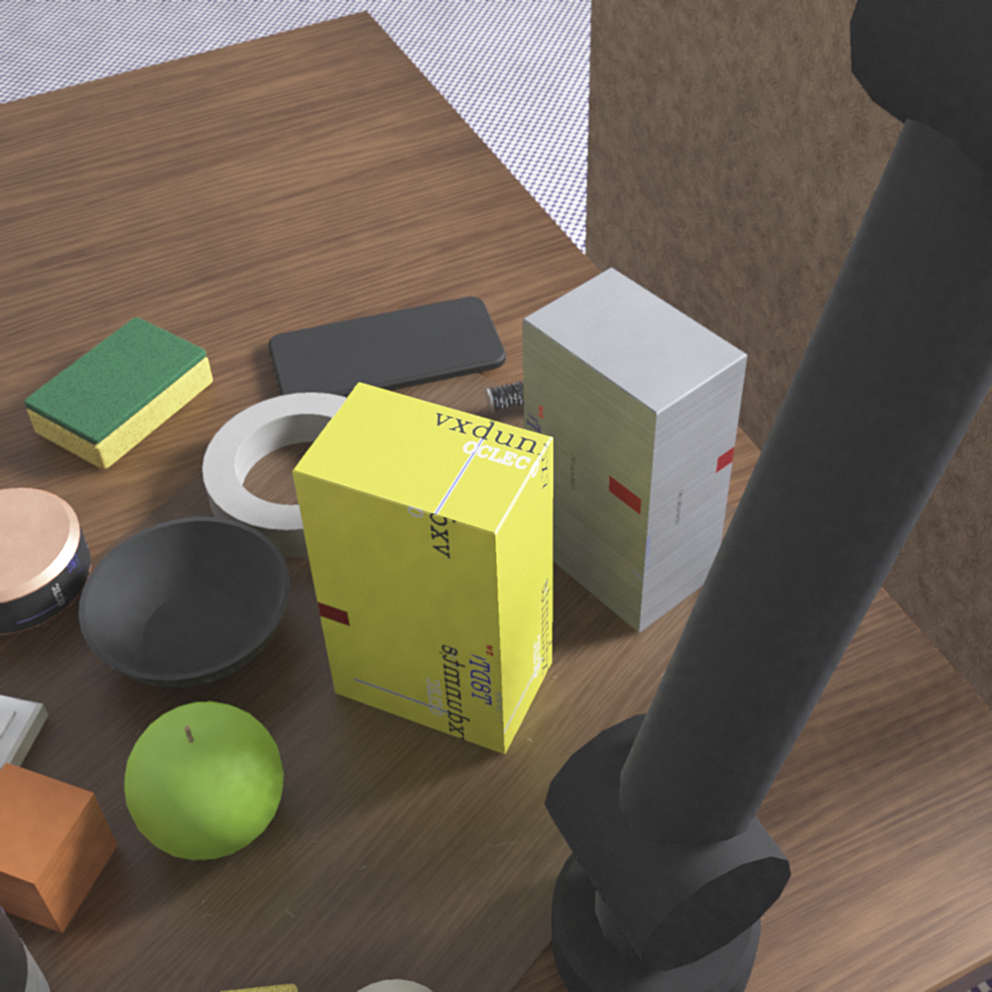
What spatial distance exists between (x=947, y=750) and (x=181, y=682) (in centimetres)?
38.6

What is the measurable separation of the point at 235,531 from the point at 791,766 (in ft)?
1.05

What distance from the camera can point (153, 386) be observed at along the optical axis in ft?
2.78

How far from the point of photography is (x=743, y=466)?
32.51 inches

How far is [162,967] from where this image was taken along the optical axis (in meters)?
0.62

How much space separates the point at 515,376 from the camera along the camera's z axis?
0.89 metres

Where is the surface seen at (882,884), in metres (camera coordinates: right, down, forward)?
(0.180, 0.181, 0.638)

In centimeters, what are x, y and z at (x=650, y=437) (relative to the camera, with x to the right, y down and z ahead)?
(7.2, -2.7, 63.5)

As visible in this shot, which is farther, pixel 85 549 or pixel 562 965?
pixel 85 549

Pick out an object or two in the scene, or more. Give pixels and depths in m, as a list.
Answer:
- sponge (119,392): 0.846 m
- box (633,440): 0.648 m

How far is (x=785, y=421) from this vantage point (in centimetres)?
41.9

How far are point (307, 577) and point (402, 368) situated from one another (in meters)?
0.17

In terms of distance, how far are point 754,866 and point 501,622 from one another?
0.16 m

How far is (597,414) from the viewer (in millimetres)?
660

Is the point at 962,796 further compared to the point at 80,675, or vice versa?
the point at 80,675

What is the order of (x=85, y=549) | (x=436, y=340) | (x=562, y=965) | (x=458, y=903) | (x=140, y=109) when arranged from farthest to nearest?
(x=140, y=109) → (x=436, y=340) → (x=85, y=549) → (x=458, y=903) → (x=562, y=965)

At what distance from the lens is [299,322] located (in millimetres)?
930

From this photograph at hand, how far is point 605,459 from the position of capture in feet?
2.22
